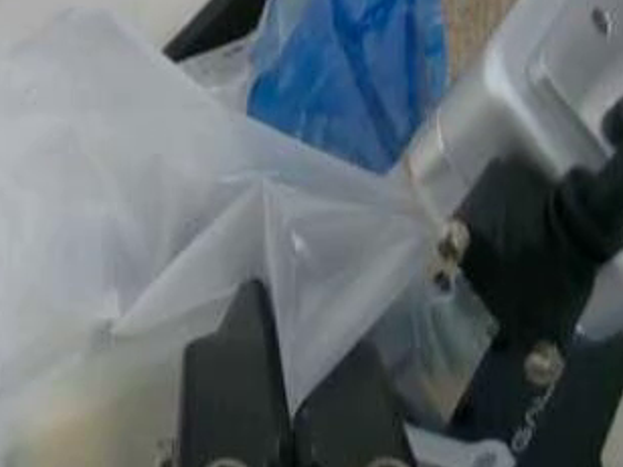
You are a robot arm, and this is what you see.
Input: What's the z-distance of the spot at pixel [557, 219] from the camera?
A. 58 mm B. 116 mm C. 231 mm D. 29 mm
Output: B
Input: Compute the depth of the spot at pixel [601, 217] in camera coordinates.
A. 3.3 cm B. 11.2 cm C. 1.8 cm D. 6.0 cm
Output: B
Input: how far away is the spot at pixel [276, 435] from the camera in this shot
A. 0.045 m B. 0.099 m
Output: B
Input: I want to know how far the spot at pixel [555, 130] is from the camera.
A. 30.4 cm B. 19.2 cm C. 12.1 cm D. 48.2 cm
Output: C
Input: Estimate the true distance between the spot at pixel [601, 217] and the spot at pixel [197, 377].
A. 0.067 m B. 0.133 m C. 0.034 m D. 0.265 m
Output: A
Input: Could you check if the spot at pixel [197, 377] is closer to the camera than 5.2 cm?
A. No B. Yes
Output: A
